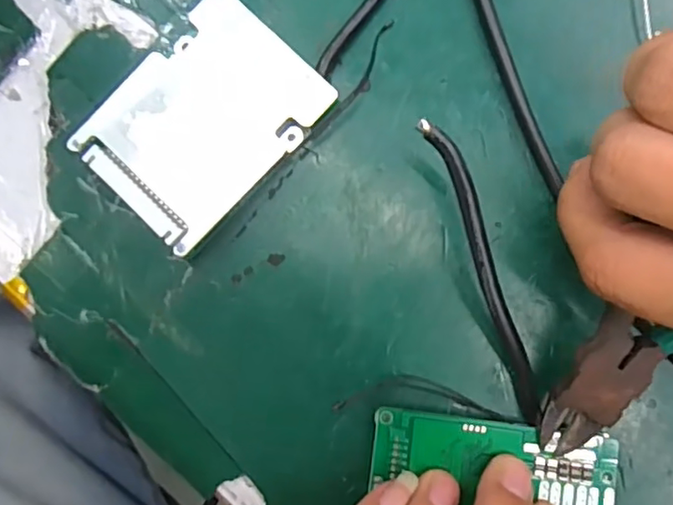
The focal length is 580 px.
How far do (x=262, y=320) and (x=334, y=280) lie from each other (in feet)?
0.100

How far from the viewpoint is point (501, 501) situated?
0.182m

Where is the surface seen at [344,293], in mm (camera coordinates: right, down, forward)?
(3, 15, 213)

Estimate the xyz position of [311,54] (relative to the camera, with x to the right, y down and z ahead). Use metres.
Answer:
(-0.009, -0.071, 0.209)

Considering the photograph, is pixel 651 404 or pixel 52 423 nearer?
pixel 651 404

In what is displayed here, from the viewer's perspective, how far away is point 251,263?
0.215 meters

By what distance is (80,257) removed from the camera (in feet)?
0.720

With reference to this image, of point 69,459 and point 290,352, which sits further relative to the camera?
point 69,459

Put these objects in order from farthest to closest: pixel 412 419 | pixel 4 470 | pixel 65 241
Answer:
pixel 4 470
pixel 65 241
pixel 412 419

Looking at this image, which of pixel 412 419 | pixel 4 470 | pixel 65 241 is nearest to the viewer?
pixel 412 419

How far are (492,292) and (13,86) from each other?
196 millimetres

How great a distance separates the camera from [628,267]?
151 millimetres

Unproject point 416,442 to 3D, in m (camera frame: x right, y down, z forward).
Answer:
(0.027, 0.065, 0.200)

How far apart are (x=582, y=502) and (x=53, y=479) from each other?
40.1 cm

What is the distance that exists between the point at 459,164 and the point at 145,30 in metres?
0.135

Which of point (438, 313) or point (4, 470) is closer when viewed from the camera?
point (438, 313)

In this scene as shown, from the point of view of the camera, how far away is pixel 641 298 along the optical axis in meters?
0.150

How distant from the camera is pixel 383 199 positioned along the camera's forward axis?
0.213 meters

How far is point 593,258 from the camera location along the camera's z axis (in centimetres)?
15.7

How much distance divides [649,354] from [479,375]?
5.7 centimetres

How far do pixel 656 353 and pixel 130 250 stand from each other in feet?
0.592

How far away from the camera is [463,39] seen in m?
0.213

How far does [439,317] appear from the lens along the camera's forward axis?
210 mm
